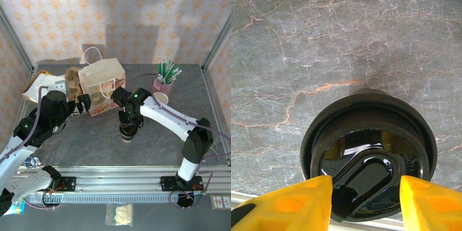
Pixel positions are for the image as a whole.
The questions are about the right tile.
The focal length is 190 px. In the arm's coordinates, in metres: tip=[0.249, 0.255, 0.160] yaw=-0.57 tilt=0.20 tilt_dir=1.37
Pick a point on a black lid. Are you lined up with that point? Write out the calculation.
Black lid: at (369, 145)
Going straight down, the gripper lands at: (369, 166)
Error right in the picture ≈ 0.000 m
Error up in the picture ≈ 0.012 m
Picture right, in the arm's axes = (cos(yaw), sin(yaw)) = (cos(-0.57), sin(-0.57)) = (0.842, -0.540)
Picture up, in the arm's axes = (-sin(yaw), cos(yaw)) = (0.540, 0.842)
Move = error right * picture right + error up * picture up = 0.000 * (0.842, -0.540) + 0.012 * (0.540, 0.842) = (0.006, 0.010) m
New position = tip + move = (0.249, 0.255) + (0.006, 0.010) = (0.255, 0.265) m
Distance to move = sqrt(0.006^2 + 0.010^2) = 0.012 m
Lined up (within 0.02 m)? 0.012 < 0.02, so yes
